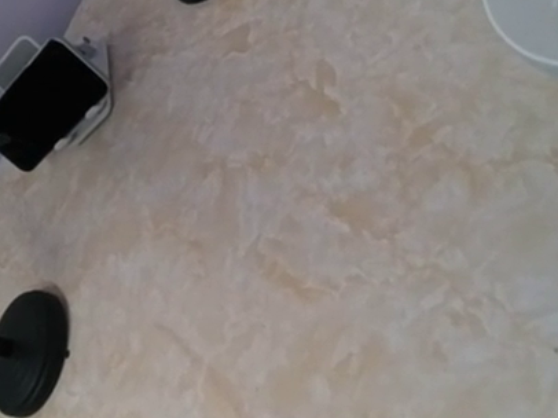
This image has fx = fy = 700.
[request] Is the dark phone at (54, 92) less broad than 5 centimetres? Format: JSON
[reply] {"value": false}
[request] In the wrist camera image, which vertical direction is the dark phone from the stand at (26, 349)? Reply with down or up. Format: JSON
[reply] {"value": "up"}
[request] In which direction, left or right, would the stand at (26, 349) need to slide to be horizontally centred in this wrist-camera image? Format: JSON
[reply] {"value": "right"}
